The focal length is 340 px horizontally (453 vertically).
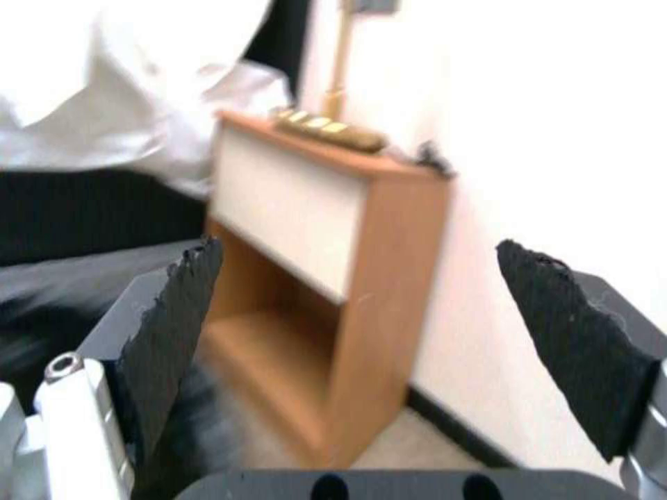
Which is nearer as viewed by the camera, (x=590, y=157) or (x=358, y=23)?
(x=590, y=157)

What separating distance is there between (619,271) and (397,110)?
1.624ft

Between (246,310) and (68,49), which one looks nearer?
(68,49)

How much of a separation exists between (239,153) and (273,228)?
13.9 cm

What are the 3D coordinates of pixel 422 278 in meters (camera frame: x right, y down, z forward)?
(0.184, 0.044, 0.704)

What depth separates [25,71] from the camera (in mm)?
452

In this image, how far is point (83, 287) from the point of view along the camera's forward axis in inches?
24.33

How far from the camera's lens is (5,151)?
48.2 cm

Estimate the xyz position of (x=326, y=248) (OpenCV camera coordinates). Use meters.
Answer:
(-0.012, -0.001, 0.530)

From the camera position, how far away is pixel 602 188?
573 mm

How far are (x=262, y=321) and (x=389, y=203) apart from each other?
1.469 feet

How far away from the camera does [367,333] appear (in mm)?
579

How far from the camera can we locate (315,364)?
741mm

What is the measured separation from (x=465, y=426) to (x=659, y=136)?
1.719 feet

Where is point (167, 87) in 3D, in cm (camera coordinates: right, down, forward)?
(-29.4, -21.6, 59.4)

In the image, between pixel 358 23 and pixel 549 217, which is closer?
pixel 549 217

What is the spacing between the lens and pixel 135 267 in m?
0.690

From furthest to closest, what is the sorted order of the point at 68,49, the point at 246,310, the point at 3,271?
the point at 246,310, the point at 3,271, the point at 68,49

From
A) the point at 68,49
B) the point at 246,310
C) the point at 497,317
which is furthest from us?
the point at 246,310

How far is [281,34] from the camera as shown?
935mm

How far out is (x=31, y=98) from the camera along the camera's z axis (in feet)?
1.497

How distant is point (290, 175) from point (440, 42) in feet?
1.407

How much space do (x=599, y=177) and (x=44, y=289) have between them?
96.0 centimetres
